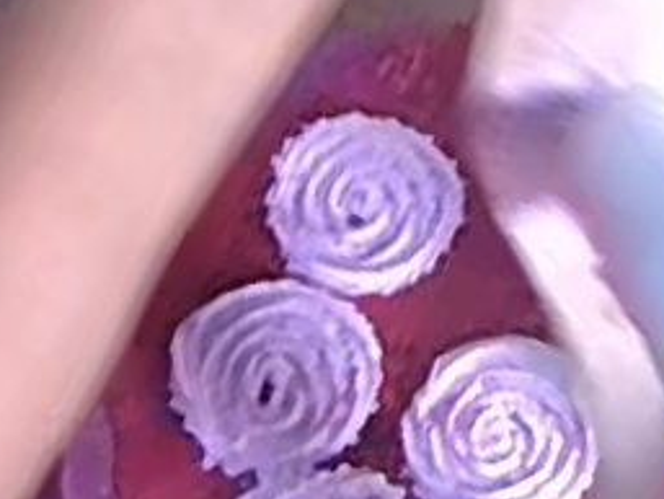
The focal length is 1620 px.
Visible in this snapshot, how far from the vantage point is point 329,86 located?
2.235ft

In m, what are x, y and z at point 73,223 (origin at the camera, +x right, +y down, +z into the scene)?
(-0.058, -0.006, 0.379)

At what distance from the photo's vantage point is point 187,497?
23.99 inches

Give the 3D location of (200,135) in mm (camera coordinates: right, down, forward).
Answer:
(-29, -25, 371)

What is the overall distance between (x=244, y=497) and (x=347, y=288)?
3.76 inches

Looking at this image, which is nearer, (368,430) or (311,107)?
(368,430)

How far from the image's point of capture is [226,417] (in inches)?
24.39

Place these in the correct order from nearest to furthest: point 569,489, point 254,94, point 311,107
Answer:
point 254,94 → point 569,489 → point 311,107

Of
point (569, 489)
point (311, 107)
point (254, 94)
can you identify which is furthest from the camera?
point (311, 107)

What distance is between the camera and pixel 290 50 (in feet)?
1.182

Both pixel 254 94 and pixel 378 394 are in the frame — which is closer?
pixel 254 94

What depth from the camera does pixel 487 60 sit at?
0.361 m

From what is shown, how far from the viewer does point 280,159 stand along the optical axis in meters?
0.668

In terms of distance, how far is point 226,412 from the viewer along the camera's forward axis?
62.0 cm

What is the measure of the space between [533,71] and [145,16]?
8.4 cm

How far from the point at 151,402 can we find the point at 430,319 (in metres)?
0.112

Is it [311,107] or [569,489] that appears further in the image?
[311,107]

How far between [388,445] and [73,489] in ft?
0.386

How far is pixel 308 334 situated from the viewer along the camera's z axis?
0.631 m

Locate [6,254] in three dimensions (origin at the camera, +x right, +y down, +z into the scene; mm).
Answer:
(-74, 2, 381)

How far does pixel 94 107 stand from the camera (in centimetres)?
36.2

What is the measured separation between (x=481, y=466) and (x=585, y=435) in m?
0.041

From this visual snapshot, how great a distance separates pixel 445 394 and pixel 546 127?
0.876 feet
